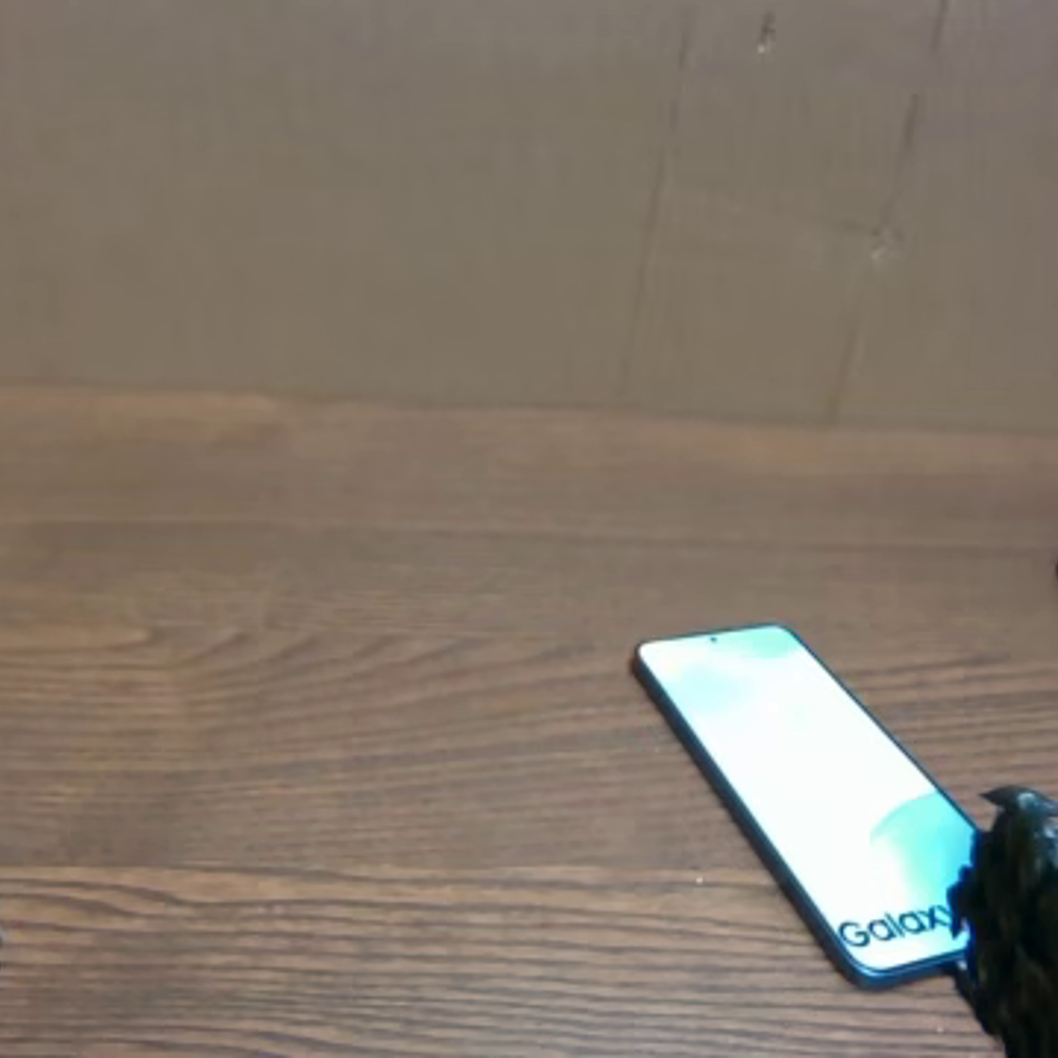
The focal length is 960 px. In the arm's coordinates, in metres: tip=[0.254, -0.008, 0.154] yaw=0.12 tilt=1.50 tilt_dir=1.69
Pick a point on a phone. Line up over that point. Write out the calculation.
Phone: at (853, 824)
Spot straight below the gripper: below the image
Offset right in the image ≈ 0.149 m
Offset up in the image ≈ 0.161 m
Image right, in the arm's axes = (cos(yaw), sin(yaw)) = (cos(0.12), sin(0.12)) = (0.993, 0.120)
Image up, in the arm's axes = (-sin(yaw), cos(yaw)) = (-0.120, 0.993)
Move = offset right * image right + offset up * image up = 0.149 * (0.993, 0.120) + 0.161 * (-0.120, 0.993) = (0.129, 0.178) m
Target = tip + move = (0.254, -0.008) + (0.129, 0.178) = (0.383, 0.170) m
Distance to move = sqrt(0.129^2 + 0.178^2) = 0.220 m
Lined up before the move (within 0.02 m)? 0.220 >= 0.02, so no
